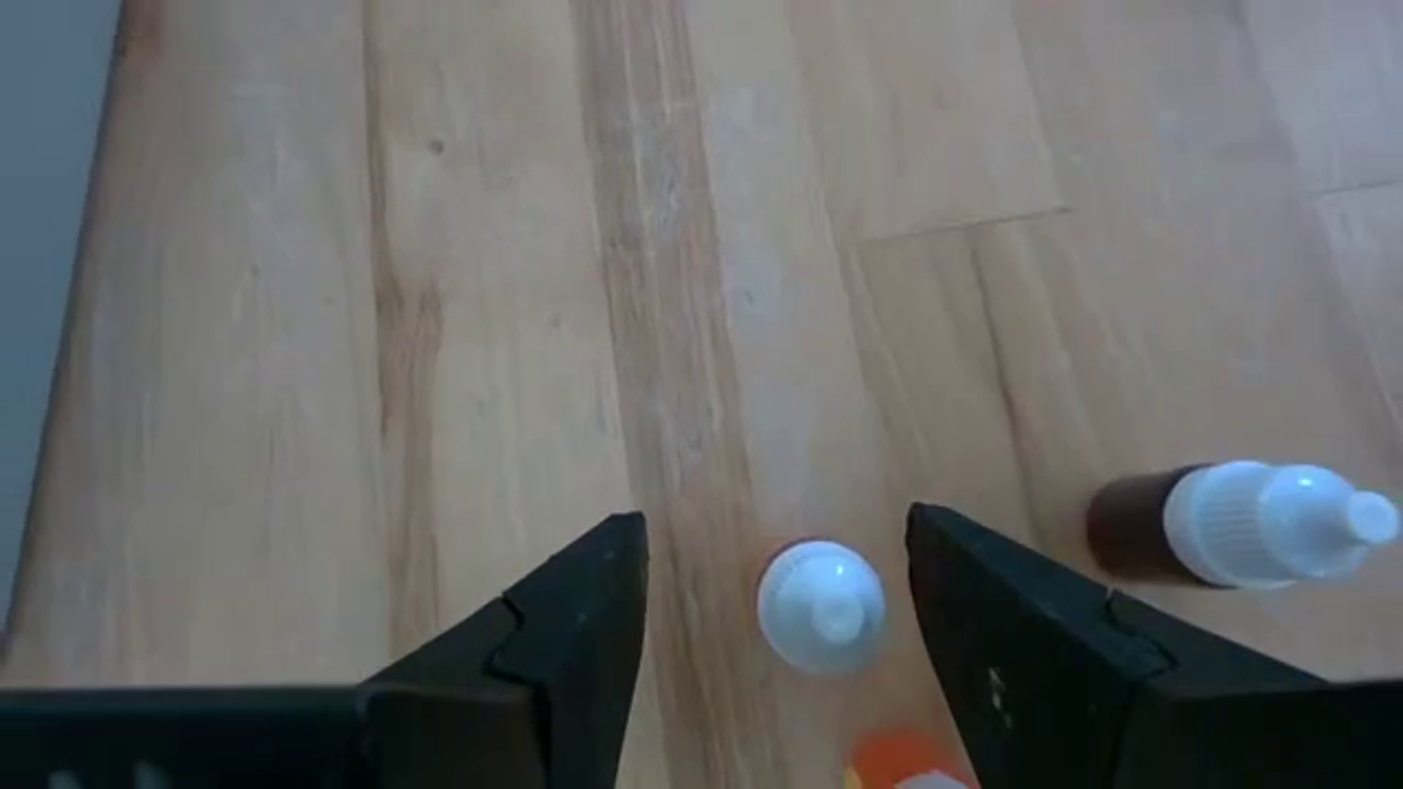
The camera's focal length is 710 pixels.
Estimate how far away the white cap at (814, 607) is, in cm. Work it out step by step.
Actual size ~ 1.7 cm
Edge pixels: (757, 607), (884, 607)
Apparent size = 884 - 757 = 127 px
Depth = focal length * actual size / apparent size = 710 * 1.7 / 127 = 9.5 cm
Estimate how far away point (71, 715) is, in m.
0.04
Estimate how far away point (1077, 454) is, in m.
0.13
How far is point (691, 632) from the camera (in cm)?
13.0
